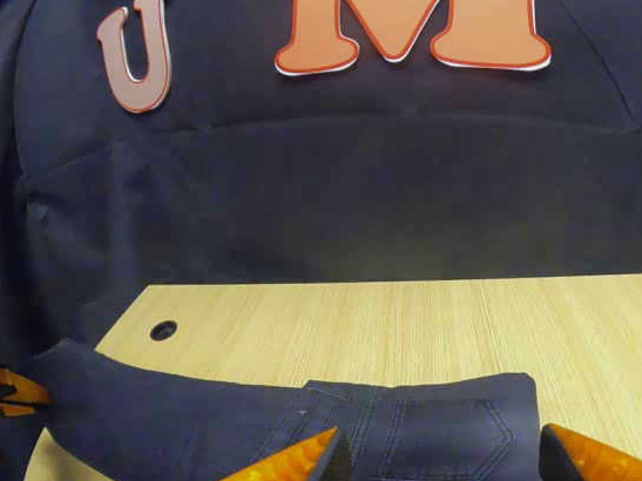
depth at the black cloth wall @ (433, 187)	53.7 cm
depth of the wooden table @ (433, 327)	52.4 cm
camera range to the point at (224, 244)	72.4 cm
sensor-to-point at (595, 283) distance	52.3 cm
